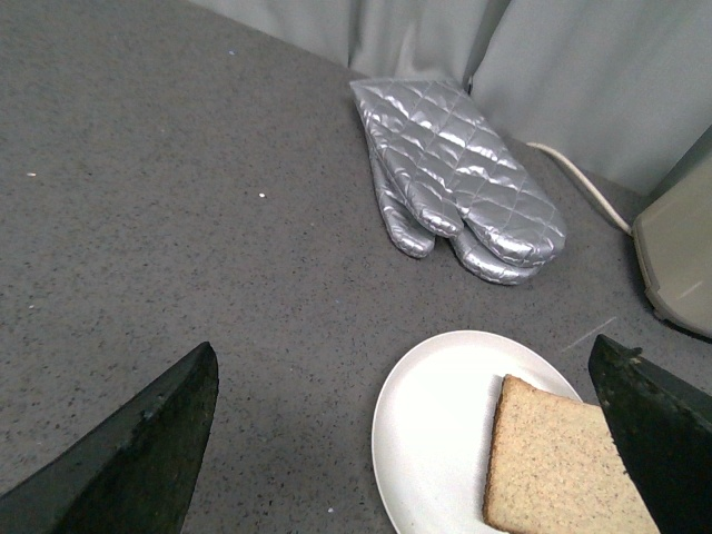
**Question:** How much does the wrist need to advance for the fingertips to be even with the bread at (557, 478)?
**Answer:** ~11.8 centimetres

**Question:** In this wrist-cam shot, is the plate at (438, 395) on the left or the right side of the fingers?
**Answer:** right

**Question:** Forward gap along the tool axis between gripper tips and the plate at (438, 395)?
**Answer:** ~17.0 centimetres

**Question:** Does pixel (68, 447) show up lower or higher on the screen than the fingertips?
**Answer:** lower

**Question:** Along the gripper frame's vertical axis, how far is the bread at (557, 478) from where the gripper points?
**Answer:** 21.4 centimetres down

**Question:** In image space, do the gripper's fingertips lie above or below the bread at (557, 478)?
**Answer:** above

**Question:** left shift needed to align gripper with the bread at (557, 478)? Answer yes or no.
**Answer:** no

